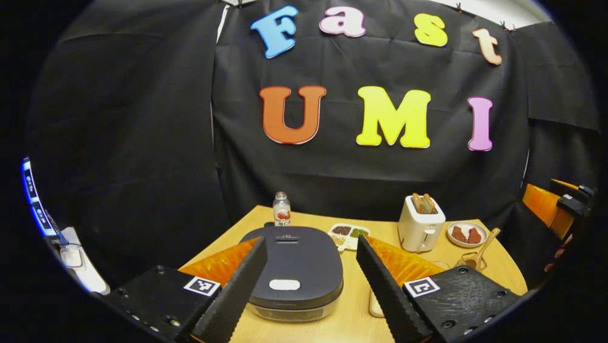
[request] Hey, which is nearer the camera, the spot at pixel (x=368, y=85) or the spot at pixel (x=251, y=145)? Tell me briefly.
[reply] The spot at pixel (x=368, y=85) is the nearer one.
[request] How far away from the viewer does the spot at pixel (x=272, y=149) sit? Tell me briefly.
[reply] Depth: 905 mm.
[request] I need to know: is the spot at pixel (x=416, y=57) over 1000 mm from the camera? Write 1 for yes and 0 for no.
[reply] 0
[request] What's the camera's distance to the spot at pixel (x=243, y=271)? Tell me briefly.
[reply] Around 93 mm.
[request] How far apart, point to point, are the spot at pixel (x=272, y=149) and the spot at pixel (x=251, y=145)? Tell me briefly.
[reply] Straight line: 111 mm.
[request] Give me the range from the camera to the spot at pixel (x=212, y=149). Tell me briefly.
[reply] 924 mm from the camera.
